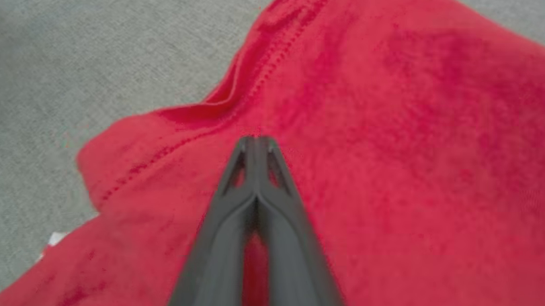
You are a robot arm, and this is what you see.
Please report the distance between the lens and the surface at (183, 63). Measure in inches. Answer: Its depth is about 5.7in.
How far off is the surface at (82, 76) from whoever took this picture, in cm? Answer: About 14.2cm from the camera.
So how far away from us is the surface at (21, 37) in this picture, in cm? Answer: 15.5cm or so.
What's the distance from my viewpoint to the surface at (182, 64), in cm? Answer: Somewhere near 14.5cm.
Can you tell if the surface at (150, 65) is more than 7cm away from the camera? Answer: yep
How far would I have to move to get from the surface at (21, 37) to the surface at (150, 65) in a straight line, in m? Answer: My estimate is 0.075m.
